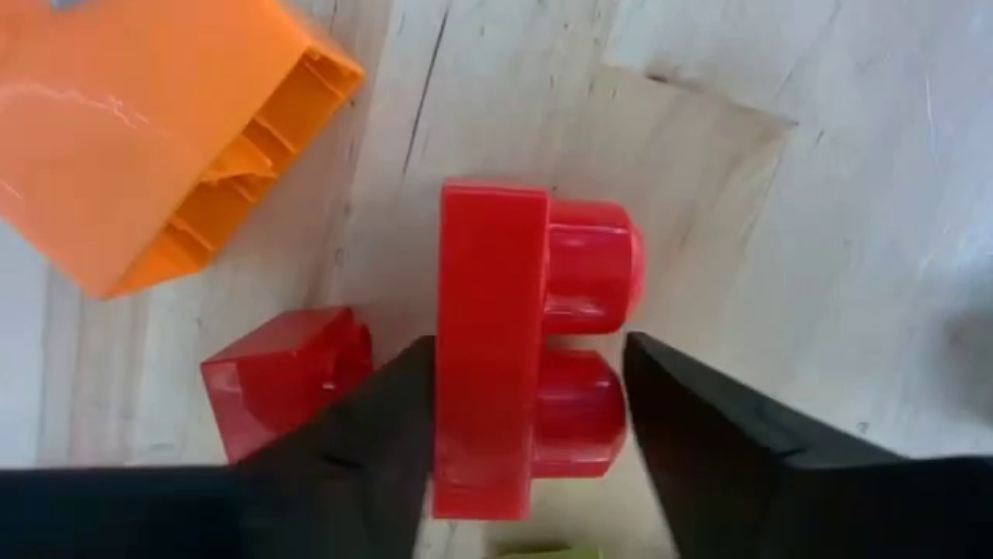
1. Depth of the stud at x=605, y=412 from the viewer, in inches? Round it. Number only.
4
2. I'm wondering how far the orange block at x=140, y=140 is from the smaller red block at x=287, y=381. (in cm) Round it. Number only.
5
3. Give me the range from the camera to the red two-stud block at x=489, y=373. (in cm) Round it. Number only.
9
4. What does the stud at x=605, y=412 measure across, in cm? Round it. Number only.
2
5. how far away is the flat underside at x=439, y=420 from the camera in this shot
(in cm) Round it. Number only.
9
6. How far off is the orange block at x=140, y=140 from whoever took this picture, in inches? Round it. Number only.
3
